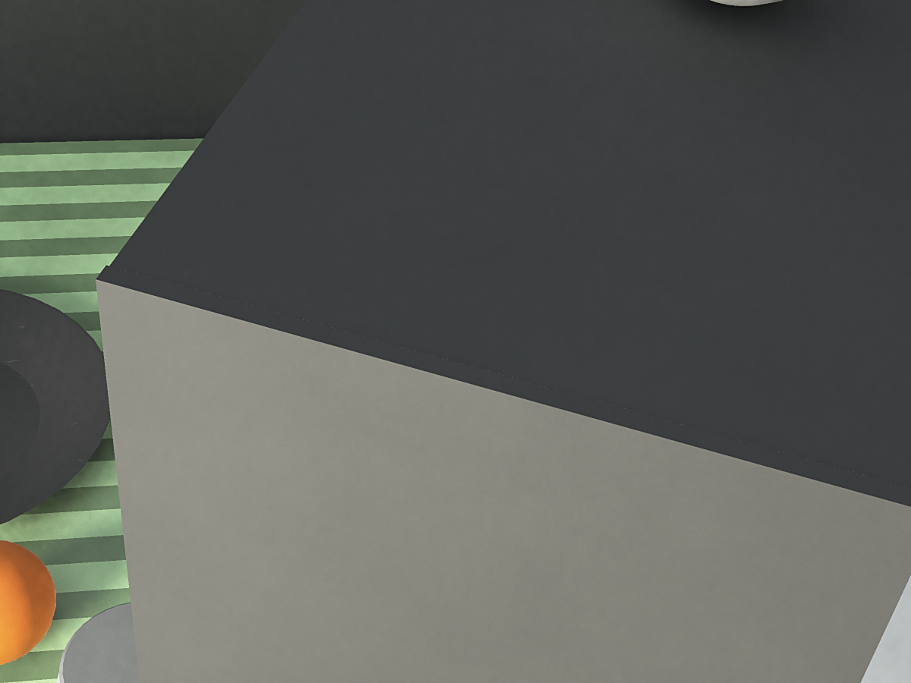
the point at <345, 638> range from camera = 16.5 inches
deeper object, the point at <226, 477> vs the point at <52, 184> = the point at <52, 184>
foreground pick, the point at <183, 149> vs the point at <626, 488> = the point at <626, 488>
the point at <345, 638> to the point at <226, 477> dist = 2.5 inches
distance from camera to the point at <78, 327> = 44.6 inches
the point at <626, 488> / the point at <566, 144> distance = 4.1 inches
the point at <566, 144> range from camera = 16.0 inches
